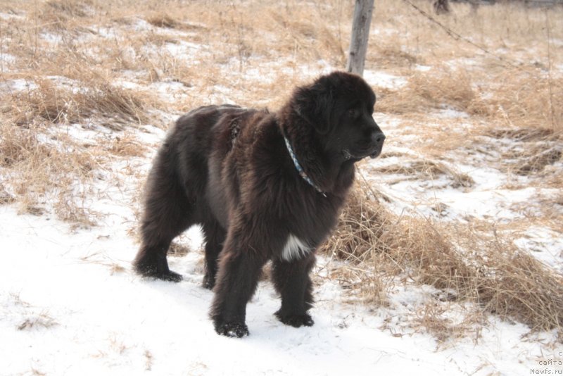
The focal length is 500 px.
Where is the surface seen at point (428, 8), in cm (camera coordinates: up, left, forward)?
(639, -524, 1792)

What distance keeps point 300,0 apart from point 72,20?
7816mm

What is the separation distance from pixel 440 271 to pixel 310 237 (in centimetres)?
136

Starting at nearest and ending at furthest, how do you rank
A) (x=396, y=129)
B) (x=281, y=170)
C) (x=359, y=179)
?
(x=281, y=170), (x=359, y=179), (x=396, y=129)

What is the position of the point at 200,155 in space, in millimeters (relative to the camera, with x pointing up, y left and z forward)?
(237, 584, 3637)

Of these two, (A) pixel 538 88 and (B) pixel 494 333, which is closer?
(B) pixel 494 333

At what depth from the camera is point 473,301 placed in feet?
12.1

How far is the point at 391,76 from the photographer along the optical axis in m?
9.73

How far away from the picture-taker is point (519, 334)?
345cm

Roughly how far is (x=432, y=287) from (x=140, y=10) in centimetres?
1016

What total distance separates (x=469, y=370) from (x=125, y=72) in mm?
7098

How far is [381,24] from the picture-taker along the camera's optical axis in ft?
46.5

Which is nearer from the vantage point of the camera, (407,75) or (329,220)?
(329,220)

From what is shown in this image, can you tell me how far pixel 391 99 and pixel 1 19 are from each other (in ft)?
22.9

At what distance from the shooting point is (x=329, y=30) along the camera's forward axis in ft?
37.1

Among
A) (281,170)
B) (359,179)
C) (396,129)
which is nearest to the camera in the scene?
(281,170)

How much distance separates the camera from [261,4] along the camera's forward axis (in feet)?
45.9

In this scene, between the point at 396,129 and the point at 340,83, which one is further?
the point at 396,129

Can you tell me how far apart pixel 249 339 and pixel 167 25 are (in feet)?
31.4

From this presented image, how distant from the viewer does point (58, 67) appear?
703 cm

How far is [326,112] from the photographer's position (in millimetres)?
3076

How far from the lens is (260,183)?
3.12 m

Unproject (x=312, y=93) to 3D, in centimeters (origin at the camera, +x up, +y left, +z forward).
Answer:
(59, -19, 313)
